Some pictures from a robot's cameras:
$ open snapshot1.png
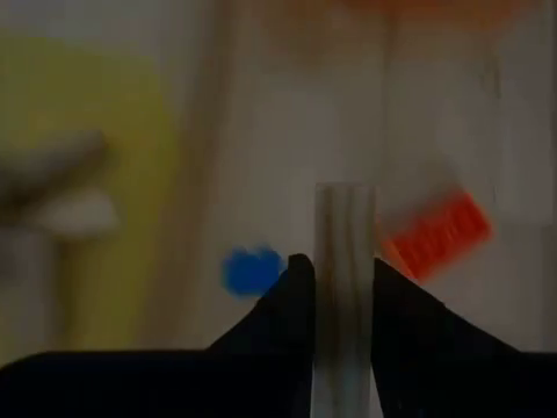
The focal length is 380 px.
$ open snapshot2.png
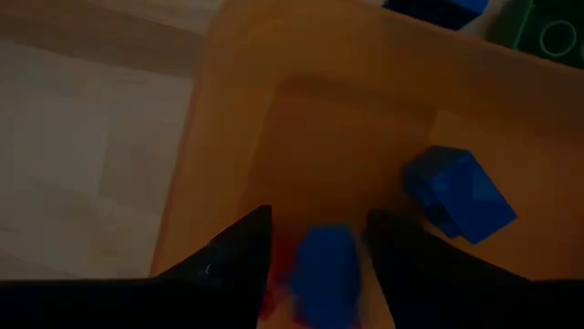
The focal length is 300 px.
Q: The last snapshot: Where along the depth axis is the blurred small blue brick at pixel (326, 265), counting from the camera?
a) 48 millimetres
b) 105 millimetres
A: b
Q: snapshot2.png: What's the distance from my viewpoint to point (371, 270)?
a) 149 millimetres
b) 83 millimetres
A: a
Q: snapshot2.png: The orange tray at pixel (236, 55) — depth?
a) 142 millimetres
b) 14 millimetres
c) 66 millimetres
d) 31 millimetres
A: a
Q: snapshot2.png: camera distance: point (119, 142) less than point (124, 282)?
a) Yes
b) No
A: b
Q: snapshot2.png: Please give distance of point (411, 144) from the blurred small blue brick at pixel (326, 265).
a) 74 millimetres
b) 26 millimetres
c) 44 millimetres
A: a
